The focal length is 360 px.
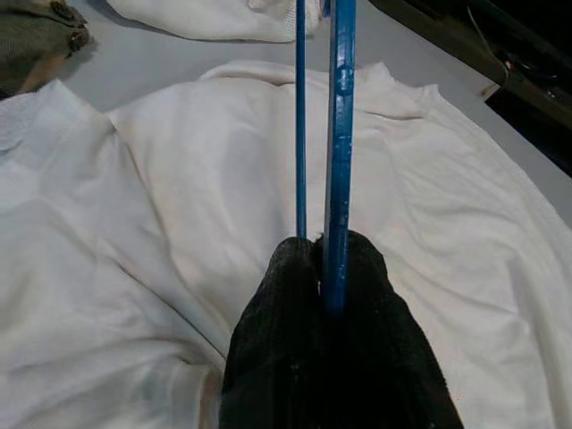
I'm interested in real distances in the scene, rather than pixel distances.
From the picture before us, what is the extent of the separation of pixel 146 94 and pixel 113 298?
14.0 centimetres

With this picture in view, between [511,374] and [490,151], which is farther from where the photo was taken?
[490,151]

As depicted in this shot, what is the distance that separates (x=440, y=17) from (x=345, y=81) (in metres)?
1.28

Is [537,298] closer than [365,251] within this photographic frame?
No

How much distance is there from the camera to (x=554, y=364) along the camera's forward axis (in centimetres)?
25.7

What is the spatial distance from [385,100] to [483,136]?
17.5 centimetres

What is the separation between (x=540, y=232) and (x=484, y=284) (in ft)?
0.47

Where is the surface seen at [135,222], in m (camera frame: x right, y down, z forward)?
(-0.072, 0.005, 0.166)

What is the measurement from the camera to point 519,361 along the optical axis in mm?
246

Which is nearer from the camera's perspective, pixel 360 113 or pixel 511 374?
pixel 511 374

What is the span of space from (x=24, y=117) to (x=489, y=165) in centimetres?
42.5

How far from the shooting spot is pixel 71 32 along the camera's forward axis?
221 millimetres

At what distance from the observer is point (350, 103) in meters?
0.07

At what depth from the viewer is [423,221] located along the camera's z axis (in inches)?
11.34

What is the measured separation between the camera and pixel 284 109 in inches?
10.73

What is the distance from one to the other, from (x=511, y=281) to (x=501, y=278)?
0.01 meters

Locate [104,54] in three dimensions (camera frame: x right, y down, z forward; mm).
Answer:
(-122, -102, 233)

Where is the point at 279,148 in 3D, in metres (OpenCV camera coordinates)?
(-0.008, -0.042, 0.244)

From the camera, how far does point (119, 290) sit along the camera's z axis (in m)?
0.15

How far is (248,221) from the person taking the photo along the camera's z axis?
20.0cm

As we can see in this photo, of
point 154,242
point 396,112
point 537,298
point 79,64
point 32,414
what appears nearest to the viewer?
point 32,414

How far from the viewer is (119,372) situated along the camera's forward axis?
0.433ft

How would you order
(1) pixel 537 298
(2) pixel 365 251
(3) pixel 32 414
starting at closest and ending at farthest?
(2) pixel 365 251 → (3) pixel 32 414 → (1) pixel 537 298
